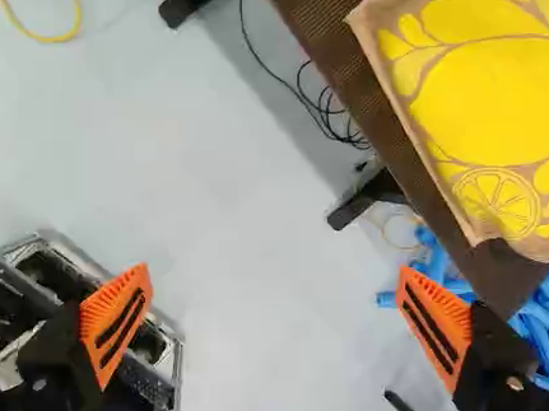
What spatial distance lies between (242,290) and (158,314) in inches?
11.53

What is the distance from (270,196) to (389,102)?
2.154ft

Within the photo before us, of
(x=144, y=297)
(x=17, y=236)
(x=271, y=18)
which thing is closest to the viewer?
(x=144, y=297)

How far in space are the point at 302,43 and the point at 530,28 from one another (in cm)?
25.9

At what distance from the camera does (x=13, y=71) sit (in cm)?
86.7

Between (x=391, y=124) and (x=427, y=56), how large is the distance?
4.38 inches

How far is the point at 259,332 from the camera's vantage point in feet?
3.663

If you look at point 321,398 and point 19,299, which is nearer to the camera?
point 19,299

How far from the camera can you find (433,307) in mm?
139

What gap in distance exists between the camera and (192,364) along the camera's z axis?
107.0cm

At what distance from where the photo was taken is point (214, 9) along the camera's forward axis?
98.7 centimetres

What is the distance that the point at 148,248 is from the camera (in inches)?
39.43

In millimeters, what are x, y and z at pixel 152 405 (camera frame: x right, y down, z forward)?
(-290, 475, 710)

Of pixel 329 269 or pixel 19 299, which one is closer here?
pixel 19 299

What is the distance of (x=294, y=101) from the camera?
107.6cm

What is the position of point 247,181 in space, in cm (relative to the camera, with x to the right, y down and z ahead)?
(-9.4, -8.2, 106.0)

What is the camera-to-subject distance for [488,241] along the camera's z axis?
21.65 inches

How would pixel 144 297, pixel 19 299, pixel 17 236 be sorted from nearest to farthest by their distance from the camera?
pixel 144 297 < pixel 19 299 < pixel 17 236

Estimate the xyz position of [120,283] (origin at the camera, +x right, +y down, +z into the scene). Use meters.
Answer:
(-0.077, 0.039, 0.152)

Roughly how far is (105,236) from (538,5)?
3.568 feet

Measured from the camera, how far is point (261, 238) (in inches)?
42.85

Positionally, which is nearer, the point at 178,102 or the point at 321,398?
the point at 178,102

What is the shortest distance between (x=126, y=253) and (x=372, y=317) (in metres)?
0.957
